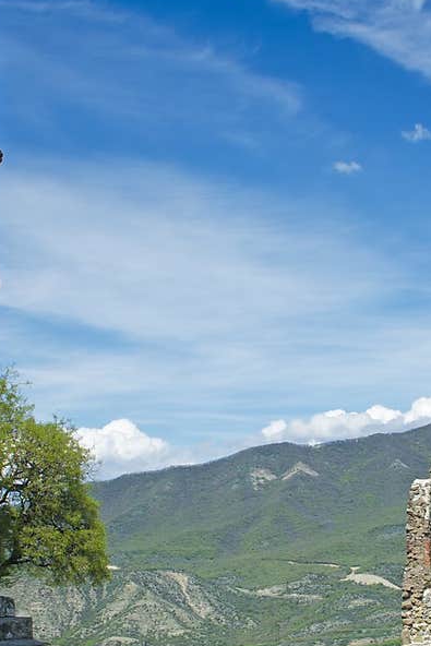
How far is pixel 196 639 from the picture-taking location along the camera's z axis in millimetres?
59212

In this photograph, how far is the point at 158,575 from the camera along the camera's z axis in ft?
242

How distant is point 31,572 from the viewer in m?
21.0

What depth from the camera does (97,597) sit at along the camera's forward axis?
6486 cm

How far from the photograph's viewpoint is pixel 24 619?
42.0 feet

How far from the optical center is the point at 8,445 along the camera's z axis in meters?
20.5

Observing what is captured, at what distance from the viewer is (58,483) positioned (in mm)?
20642

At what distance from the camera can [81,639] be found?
53406 mm

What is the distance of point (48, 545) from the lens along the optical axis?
66.2 ft
